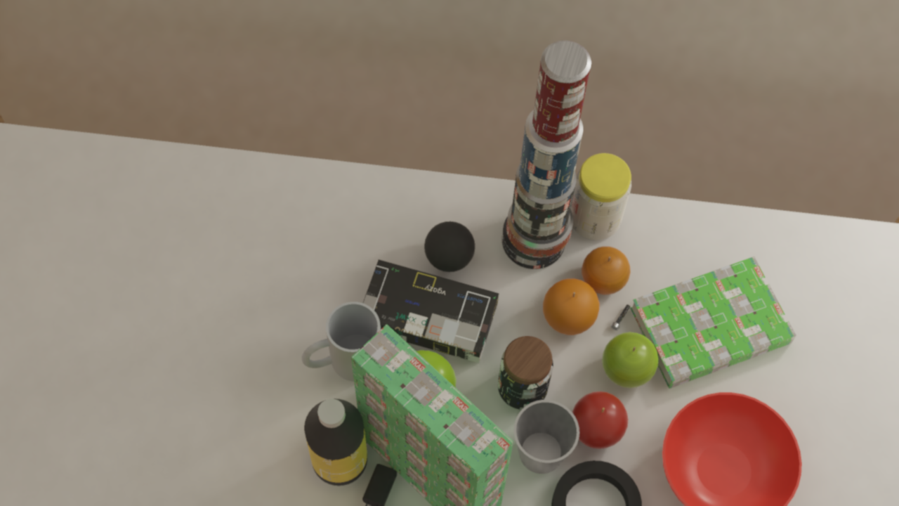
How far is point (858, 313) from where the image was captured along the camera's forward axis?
1.83m

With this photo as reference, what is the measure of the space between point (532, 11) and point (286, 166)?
39.5cm

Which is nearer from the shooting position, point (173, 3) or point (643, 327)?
point (643, 327)

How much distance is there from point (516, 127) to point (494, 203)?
29.8 cm

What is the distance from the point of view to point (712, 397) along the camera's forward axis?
1.72 meters

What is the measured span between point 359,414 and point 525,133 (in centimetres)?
37.8

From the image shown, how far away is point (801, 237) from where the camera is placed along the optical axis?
1.88m

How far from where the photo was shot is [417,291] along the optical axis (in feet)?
5.88

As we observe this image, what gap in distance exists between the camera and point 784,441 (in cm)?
171.4

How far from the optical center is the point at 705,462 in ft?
5.68

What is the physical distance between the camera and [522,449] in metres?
1.65

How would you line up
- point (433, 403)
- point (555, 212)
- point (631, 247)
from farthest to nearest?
point (631, 247) > point (555, 212) > point (433, 403)

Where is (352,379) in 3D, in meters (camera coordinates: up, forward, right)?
(-0.161, 1.769, -0.123)

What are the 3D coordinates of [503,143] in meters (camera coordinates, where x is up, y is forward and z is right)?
(0.173, 2.202, 0.085)

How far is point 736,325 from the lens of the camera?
70.37 inches

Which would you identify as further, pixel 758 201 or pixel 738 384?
pixel 758 201

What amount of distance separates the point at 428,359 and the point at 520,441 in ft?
0.50

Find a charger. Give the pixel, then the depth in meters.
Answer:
[379,485], 1.691 meters

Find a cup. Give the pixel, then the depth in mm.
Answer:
[545, 435], 1744 mm
